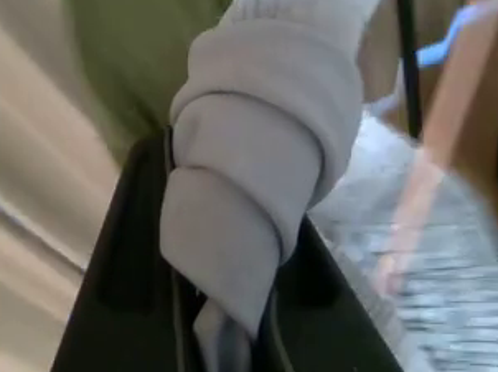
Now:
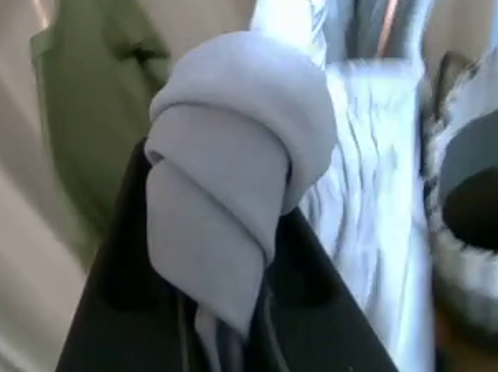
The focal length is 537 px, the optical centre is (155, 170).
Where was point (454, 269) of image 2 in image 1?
out of view
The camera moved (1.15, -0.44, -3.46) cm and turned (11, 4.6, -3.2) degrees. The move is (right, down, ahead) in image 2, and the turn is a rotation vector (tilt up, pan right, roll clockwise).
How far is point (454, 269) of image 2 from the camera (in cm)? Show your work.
Match in image 1: out of view, so can't triangulate
Depth by eye: about 83.3 cm
